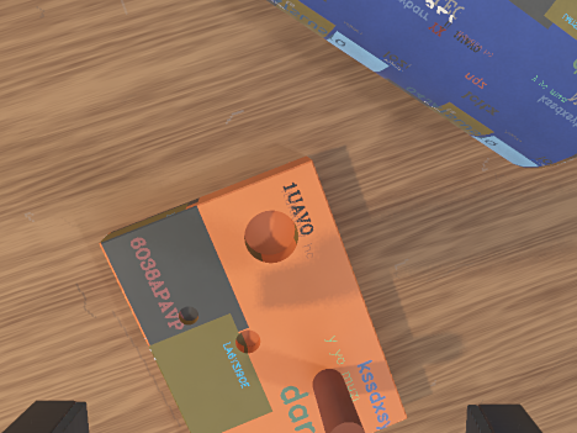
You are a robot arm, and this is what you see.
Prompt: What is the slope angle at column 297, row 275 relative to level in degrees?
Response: 0

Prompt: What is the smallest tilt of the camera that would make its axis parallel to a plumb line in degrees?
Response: 13

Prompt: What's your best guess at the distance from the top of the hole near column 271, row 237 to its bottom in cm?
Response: 1

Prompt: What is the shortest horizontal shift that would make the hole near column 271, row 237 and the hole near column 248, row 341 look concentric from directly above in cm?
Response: 4

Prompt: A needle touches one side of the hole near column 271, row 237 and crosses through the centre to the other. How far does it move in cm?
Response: 2

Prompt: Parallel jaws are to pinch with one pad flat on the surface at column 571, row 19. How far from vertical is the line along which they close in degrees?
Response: 14

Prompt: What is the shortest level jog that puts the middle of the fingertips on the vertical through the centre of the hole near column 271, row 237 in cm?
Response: 3

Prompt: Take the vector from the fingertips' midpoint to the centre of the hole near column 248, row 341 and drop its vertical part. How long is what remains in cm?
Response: 1

